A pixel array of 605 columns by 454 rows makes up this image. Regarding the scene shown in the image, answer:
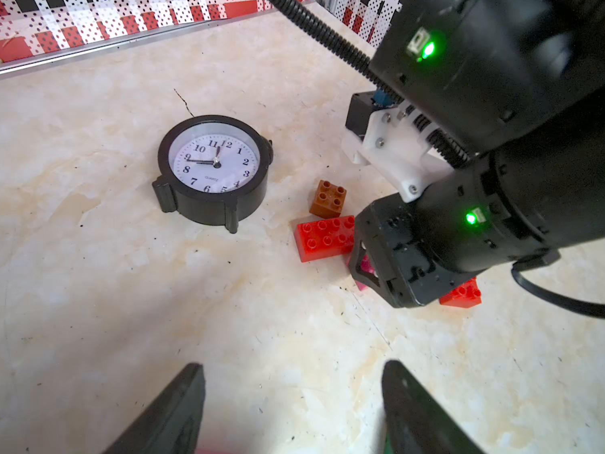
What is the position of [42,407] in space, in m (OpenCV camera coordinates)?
(-0.178, 0.115, 0.180)

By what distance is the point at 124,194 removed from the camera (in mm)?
263

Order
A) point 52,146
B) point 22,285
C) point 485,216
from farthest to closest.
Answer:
point 52,146
point 22,285
point 485,216

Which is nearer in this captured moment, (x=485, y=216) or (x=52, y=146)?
(x=485, y=216)

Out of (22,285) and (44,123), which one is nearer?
(22,285)

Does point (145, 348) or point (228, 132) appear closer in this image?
point (145, 348)

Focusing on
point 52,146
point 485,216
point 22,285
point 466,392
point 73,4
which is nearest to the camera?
point 485,216

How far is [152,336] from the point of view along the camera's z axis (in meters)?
0.213

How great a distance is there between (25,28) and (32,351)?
0.390 metres

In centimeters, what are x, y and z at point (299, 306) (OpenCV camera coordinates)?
(-0.3, 6.8, 25.0)

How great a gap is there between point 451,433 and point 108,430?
0.726 ft

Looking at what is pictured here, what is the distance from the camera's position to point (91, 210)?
0.815ft

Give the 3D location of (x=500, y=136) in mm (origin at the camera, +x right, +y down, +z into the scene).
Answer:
(69, -30, 98)

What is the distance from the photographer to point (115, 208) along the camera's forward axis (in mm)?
254

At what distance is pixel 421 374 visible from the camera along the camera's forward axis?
0.247m

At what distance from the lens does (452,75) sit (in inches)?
3.63

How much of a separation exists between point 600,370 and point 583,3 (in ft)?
1.197

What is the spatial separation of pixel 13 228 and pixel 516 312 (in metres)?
0.491

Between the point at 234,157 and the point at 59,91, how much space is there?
0.228m

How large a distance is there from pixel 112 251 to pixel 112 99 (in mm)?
192

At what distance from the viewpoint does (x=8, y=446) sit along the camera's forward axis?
0.168m

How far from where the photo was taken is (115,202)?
0.257 m

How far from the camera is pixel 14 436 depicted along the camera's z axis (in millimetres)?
170
